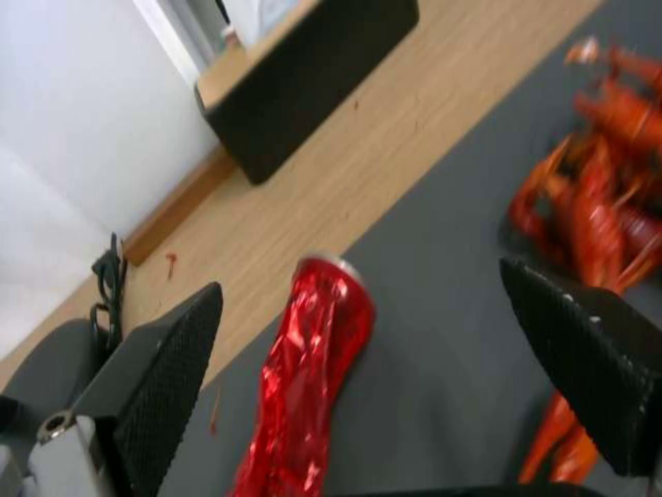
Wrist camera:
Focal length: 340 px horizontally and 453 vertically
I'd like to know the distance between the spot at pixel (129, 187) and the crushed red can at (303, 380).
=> 31.7 cm.
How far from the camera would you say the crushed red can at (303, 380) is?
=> 16.7 cm.
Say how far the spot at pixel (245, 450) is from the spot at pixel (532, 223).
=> 21.1 cm.
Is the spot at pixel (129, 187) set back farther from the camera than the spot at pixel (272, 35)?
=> Yes.
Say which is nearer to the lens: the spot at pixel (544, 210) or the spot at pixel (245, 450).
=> The spot at pixel (544, 210).
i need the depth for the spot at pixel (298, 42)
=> 30.1 cm.
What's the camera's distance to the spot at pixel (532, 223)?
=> 19.3 cm.
